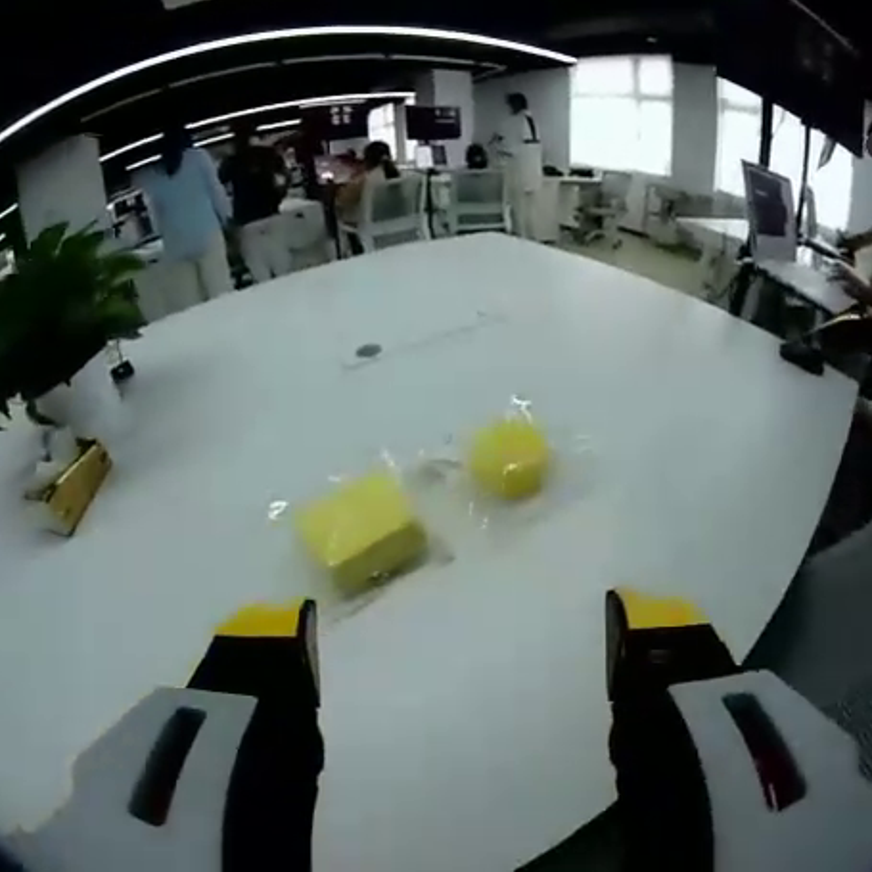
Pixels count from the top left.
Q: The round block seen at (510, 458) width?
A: 74 millimetres
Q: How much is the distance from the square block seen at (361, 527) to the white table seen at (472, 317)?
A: 490 millimetres
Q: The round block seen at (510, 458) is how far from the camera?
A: 359 millimetres
